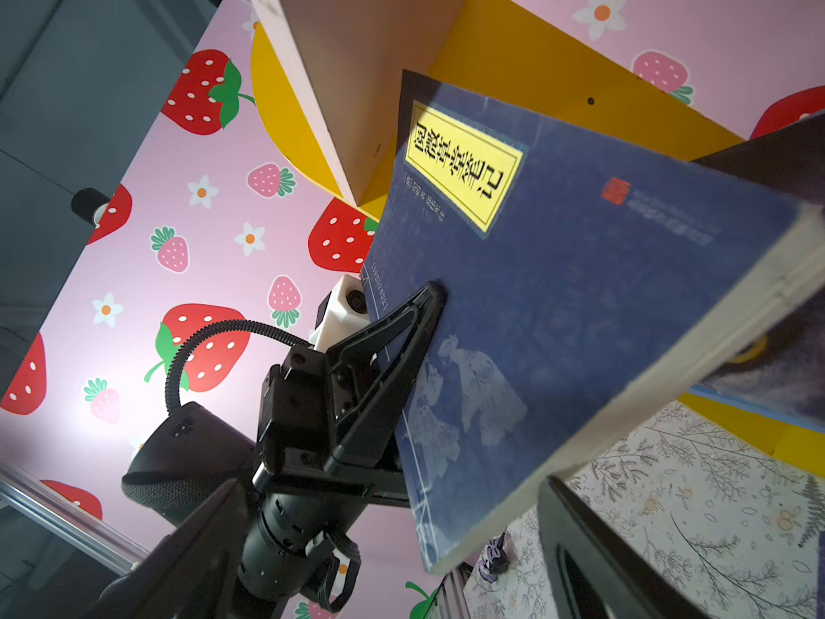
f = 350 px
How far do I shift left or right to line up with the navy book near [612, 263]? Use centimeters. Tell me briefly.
Probably 5.8 cm right.
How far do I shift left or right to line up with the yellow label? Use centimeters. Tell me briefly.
Probably 3.5 cm right.
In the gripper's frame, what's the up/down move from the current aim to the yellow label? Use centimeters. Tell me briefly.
7.0 cm up.
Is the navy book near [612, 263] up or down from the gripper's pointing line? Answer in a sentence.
It's up.
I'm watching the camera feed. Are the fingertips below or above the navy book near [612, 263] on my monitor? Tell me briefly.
In the image, the fingertips are below the navy book near [612, 263].
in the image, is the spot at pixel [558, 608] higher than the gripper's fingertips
No.
